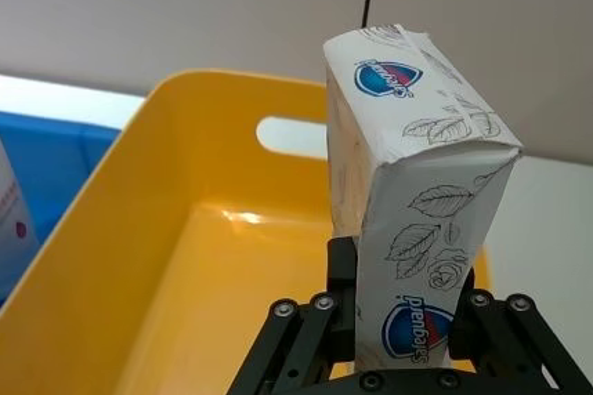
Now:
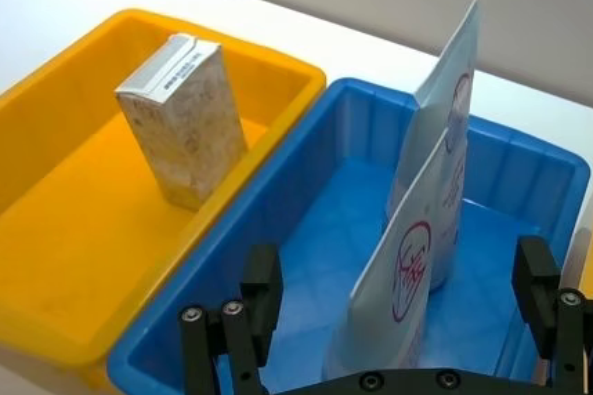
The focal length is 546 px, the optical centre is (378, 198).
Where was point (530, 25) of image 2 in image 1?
[135, 40]
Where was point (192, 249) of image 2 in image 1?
out of view
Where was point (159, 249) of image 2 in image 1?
out of view
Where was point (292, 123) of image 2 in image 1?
out of view
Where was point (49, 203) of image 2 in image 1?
out of view
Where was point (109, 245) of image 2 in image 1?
out of view
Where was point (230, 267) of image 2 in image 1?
out of view
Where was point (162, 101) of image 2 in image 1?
out of view
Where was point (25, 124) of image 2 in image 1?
out of view
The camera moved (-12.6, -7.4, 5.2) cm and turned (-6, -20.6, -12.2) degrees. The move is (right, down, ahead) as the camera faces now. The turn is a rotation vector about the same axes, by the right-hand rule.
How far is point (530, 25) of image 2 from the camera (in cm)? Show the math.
Same point in image 1: (135, 40)
Lens distortion: small
Corrected for the turn = (135, 40) rotated by (6, 20.6, 12.2) degrees = (382, -36)
Shift in x = 382 - 530 = -148 px
Pixels from centre = 382 - 378 = 4 px
Depth = (focal length * move right - pixels from centre * move ahead) / shift = (546 * (-12.6) - 4 * 5.2) / (-148) = (-6879.6 - 20.8) / (-148) = -6900.4 / (-148) = 46.6 cm
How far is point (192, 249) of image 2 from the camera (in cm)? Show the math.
Same point in image 1: out of view, so can't triangulate
Depth ≈ 27.5 cm
